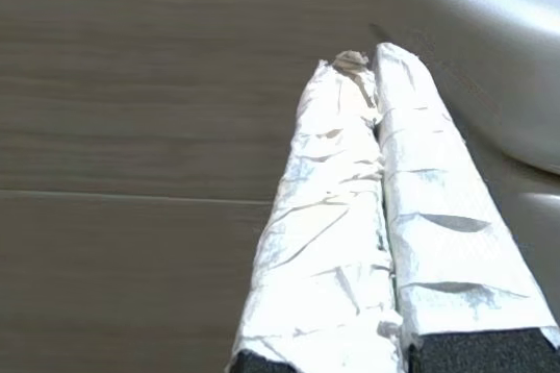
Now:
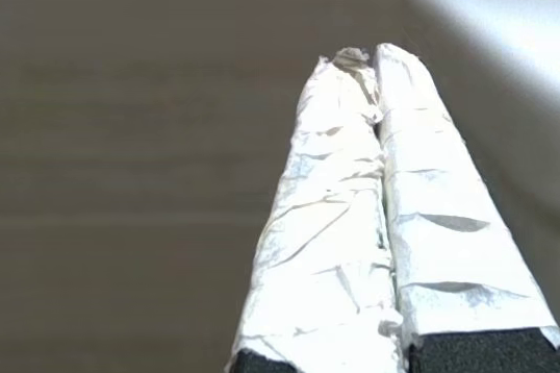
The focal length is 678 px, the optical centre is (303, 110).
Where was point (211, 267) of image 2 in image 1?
[158, 250]
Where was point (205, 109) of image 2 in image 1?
[163, 85]
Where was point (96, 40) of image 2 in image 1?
[54, 4]
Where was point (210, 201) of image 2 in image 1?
[162, 181]
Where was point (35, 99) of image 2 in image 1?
out of view
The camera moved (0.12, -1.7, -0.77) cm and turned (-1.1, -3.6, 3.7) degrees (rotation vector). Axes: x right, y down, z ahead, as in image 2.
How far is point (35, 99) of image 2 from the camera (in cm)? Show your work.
In image 1: out of view, so can't triangulate
Depth: about 38.2 cm
